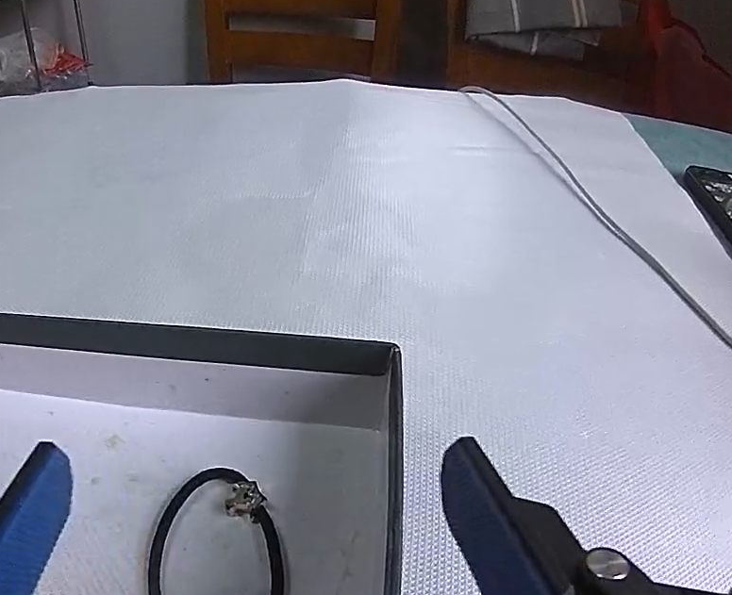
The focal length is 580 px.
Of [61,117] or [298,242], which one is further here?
[61,117]

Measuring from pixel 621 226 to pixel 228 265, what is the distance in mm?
230

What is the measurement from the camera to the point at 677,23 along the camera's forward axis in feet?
2.96

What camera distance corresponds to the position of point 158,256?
28.3cm

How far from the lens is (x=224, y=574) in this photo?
15.5 cm

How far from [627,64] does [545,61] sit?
0.16 meters

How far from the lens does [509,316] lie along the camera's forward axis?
0.26 meters

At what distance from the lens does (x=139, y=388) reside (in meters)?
0.20

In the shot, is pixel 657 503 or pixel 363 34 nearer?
pixel 657 503

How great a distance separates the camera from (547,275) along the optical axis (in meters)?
0.29

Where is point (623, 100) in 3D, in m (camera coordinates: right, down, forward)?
(0.499, -0.360, 0.973)

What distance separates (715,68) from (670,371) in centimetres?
87.1

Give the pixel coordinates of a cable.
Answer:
(633, 243)

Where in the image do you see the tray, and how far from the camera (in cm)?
(89,333), 18.3 cm

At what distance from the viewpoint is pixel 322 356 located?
0.18 metres

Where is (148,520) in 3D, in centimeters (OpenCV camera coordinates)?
(-6.7, 7.2, 16.6)

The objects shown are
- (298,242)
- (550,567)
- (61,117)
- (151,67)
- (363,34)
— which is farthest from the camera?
(151,67)

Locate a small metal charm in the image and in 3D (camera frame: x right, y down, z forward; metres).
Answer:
[245,499], at (-0.036, 0.064, 0.173)

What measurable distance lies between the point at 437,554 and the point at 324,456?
51 mm

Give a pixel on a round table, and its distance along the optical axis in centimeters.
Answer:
[258,213], 31.7 centimeters

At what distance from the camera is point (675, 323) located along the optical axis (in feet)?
0.86
